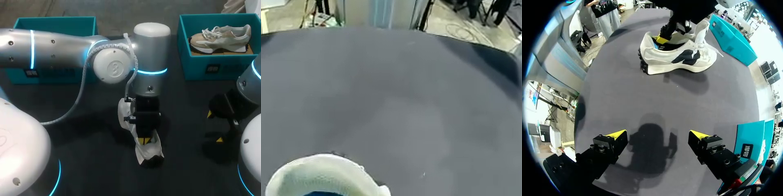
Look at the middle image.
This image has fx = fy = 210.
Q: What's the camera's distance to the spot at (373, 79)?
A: Roughly 25.6cm.
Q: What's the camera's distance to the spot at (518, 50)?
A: Roughly 120.6cm.
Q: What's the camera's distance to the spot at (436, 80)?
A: Roughly 26.8cm.
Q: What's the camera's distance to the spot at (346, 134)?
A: Roughly 20.7cm.
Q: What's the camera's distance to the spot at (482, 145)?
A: Roughly 22.1cm.
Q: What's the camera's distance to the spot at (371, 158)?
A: Roughly 19.5cm.
